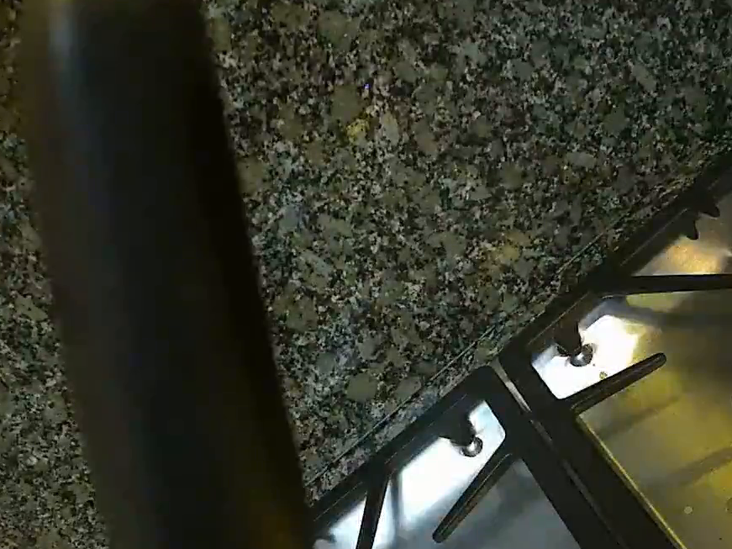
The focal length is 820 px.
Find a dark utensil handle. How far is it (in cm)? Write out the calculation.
Position in the image: (176, 394)
Edges: (70, 386), (270, 343)
Size in pixels = sqrt((270 - 70)^2 + (386 - 343)^2) = 205 px
True size: about 2.1 cm
Depth = focal length * true size / size in pixels = 820 * 2.1 / 205 = 8.4 cm
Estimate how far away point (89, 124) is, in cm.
7.5
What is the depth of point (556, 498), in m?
0.389
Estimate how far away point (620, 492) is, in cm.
36.0
